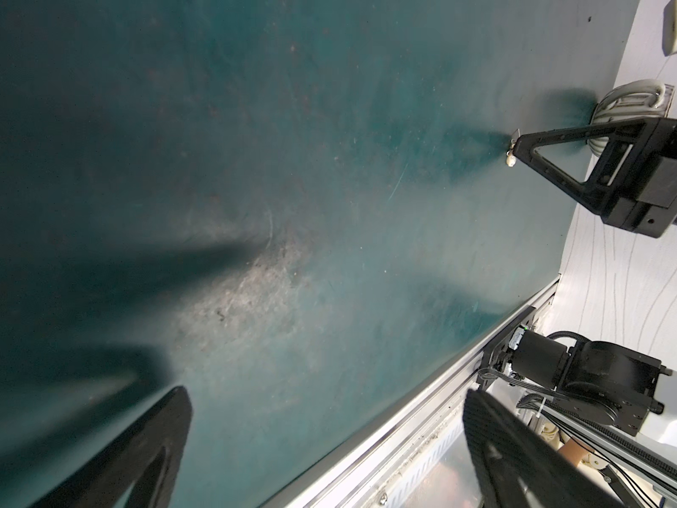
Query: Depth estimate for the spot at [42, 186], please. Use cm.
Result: 6.4
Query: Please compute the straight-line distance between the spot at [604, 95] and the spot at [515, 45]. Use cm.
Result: 40.2
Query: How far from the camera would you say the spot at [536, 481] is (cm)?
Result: 6.7
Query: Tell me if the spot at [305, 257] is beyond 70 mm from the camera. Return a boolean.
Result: true
